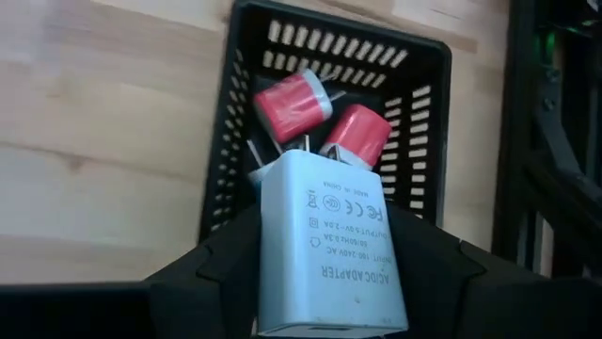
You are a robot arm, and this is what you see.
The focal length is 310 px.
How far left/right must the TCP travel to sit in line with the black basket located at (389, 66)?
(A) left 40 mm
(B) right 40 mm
B
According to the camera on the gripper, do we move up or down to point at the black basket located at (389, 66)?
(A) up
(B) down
A
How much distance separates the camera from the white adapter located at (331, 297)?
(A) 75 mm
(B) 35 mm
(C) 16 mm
A
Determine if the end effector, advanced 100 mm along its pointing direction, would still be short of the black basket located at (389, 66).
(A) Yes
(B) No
B
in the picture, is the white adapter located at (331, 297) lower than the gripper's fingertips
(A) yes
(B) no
A
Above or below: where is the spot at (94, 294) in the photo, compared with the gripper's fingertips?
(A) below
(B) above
A
